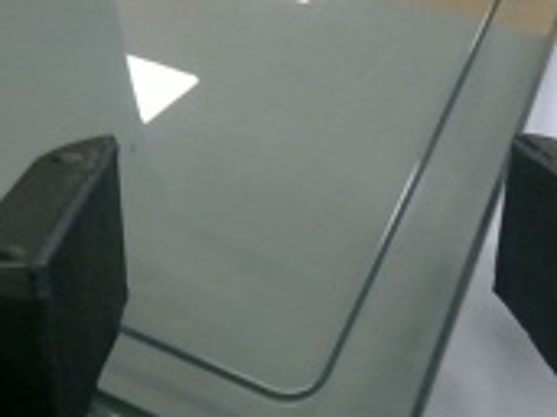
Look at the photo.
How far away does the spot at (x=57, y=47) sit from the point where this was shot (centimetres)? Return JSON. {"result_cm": 15.5}
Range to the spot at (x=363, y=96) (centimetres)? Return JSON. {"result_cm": 13.9}
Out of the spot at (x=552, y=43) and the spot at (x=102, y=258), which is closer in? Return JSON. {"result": "spot at (x=102, y=258)"}
